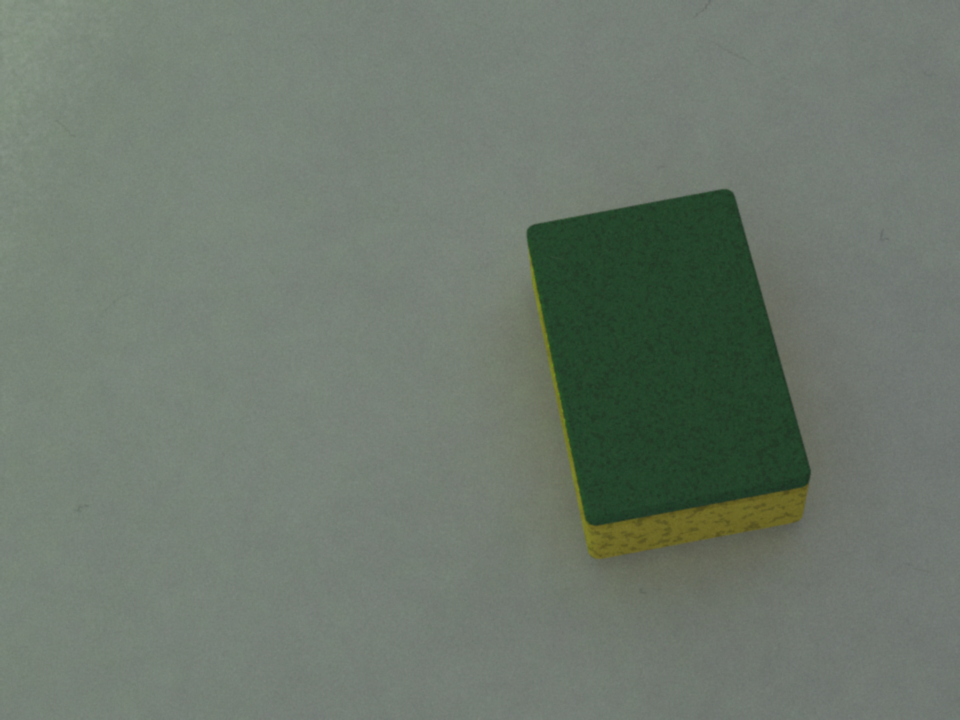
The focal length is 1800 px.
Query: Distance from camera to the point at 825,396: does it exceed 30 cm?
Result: yes
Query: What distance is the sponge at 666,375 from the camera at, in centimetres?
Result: 52.4
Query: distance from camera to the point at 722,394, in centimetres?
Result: 52.0
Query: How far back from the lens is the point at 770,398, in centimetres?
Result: 51.8
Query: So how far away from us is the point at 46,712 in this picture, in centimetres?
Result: 52.8
